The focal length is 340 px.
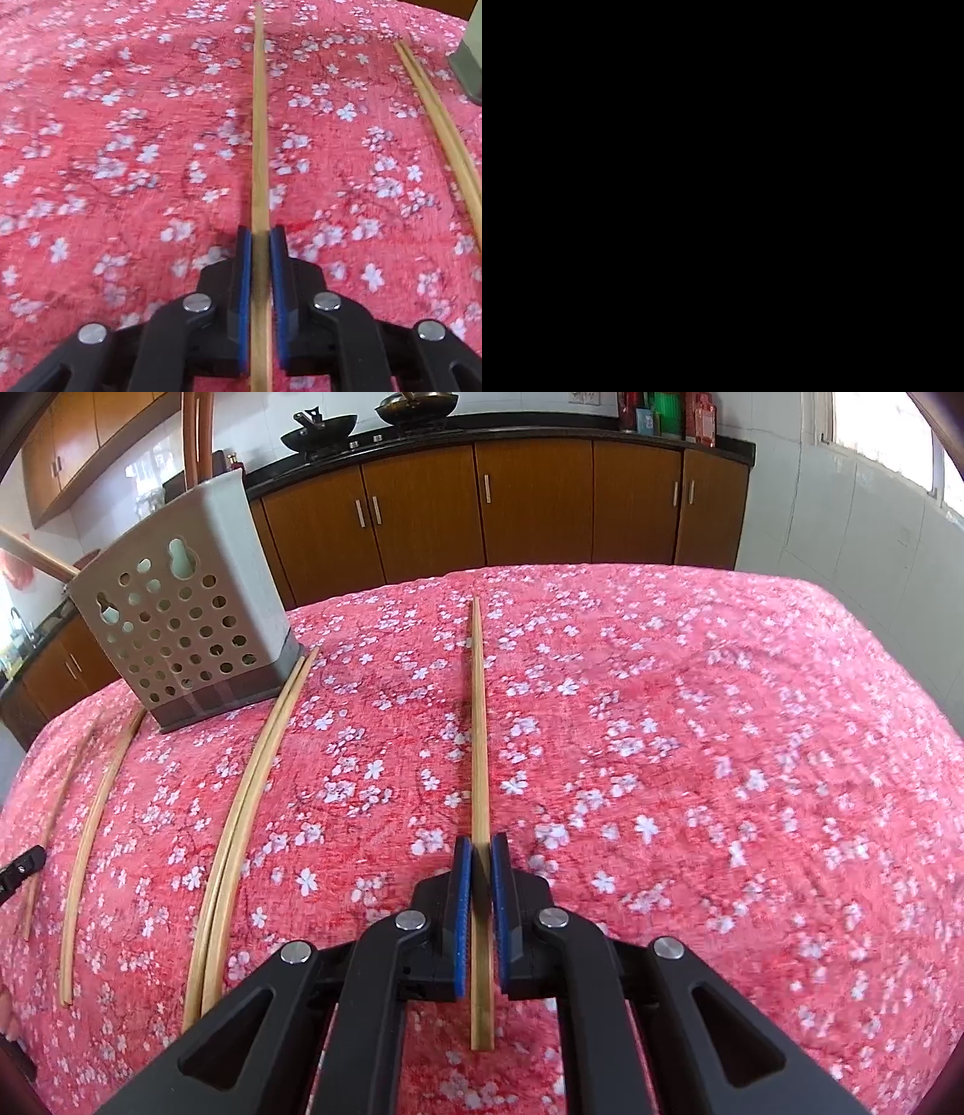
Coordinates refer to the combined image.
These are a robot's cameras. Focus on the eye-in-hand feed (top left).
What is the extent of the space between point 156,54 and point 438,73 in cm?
19.5

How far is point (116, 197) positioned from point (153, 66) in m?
0.09

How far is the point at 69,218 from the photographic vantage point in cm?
13.2

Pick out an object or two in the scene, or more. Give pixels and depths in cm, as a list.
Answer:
- red floral tablecloth (42,153): 15.0 cm
- bamboo chopstick (259,125): 16.1 cm

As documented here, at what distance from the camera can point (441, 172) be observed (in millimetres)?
152

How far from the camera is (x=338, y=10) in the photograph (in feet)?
0.77

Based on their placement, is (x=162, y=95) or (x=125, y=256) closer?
(x=125, y=256)

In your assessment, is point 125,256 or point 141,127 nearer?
point 125,256

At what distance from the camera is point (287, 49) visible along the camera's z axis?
0.20 m

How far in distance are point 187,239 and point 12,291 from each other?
7.9 centimetres

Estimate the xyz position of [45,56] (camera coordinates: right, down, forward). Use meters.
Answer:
(-0.138, -0.092, 0.192)

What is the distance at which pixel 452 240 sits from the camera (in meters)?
0.13

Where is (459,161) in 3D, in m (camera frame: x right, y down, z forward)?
(0.115, -0.015, 0.150)

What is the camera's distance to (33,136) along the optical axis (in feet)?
0.51

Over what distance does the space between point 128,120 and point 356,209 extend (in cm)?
11.8

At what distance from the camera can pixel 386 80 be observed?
18.9 centimetres

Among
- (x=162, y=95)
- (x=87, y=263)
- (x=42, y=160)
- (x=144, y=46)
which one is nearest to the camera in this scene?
(x=87, y=263)

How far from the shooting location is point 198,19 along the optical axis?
0.710 ft
